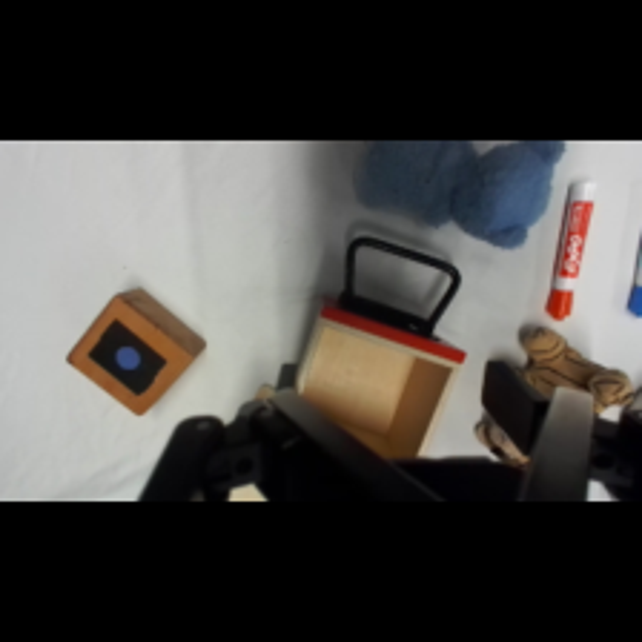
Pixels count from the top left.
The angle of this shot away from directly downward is 13°.
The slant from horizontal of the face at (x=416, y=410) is 82°.
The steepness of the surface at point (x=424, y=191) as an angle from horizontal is 26°.
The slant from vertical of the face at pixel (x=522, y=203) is 69°.
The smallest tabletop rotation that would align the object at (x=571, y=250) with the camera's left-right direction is 89°.
